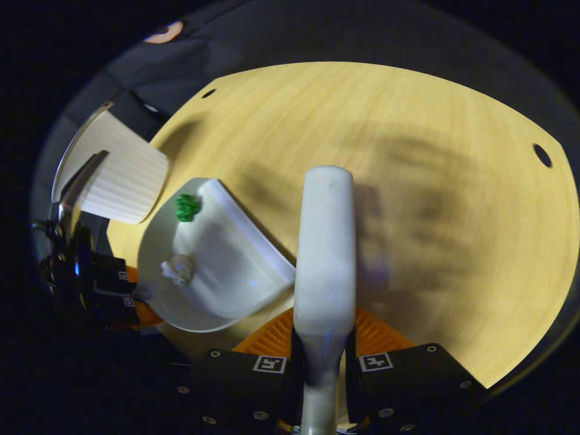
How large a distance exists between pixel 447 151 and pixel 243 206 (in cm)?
26.2

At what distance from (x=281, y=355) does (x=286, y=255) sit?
4.84 inches

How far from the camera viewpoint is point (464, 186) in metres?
0.144

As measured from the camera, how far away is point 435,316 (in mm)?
120

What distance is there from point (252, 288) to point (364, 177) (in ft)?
0.593

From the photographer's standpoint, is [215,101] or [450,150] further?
[215,101]

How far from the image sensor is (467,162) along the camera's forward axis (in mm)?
147

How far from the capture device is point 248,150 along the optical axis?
0.847 feet

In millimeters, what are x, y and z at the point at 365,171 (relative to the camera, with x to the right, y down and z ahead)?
(80, -57, 189)

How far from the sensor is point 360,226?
17.5 cm

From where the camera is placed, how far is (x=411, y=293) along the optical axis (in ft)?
0.453

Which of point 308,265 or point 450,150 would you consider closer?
point 308,265

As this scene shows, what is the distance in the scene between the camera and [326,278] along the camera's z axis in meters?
0.103

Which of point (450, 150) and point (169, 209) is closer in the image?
point (450, 150)

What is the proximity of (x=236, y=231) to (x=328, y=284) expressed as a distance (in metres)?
0.150

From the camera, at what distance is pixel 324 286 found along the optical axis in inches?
4.02

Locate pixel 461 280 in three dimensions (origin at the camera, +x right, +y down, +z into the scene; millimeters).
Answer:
(163, 69, 121)

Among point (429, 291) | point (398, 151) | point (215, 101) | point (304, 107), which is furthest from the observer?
point (215, 101)

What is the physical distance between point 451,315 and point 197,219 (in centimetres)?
33.3

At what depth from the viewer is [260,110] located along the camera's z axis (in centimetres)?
28.5

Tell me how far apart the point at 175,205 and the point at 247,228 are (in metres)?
0.127

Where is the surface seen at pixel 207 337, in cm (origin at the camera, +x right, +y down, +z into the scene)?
(-11.5, 17.3, 18.9)

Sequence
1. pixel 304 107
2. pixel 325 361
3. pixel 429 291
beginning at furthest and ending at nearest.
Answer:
pixel 304 107 > pixel 429 291 > pixel 325 361
